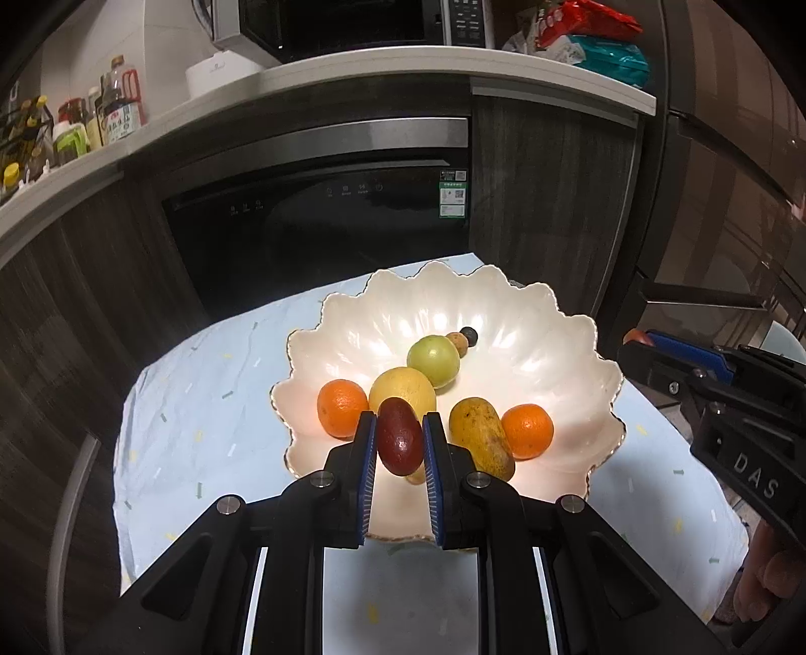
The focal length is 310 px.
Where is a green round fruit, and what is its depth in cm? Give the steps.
Position in the image: (432, 355)
Opposite edges: (416, 342), (456, 375)
Apparent span = √((456 − 416)² + (375 − 342)²) = 52 px
Physical span ≈ 4.5 cm
Depth = focal length × physical span ÷ apparent span = 310 × 4.5 ÷ 52 = 26.8 cm
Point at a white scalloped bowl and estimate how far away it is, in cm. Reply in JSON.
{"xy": [533, 353], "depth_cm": 29.2}
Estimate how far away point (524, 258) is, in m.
0.53
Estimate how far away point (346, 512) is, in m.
0.07
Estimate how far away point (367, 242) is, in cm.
52.4
